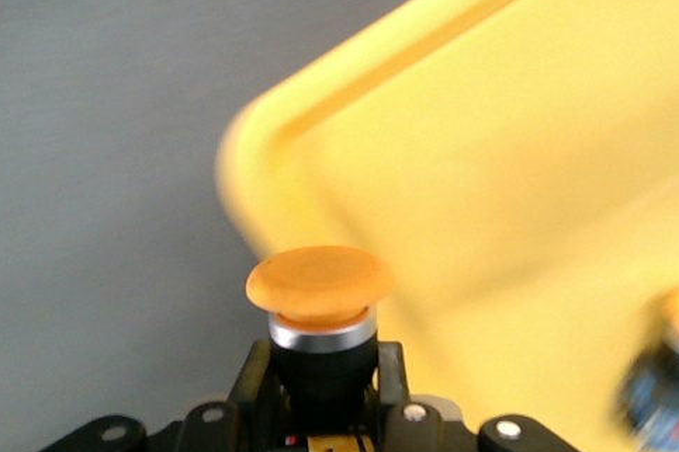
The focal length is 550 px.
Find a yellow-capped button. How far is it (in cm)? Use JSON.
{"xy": [324, 285], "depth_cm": 13.2}
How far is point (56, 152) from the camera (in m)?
0.255
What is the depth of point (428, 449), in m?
0.105
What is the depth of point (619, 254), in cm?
26.5
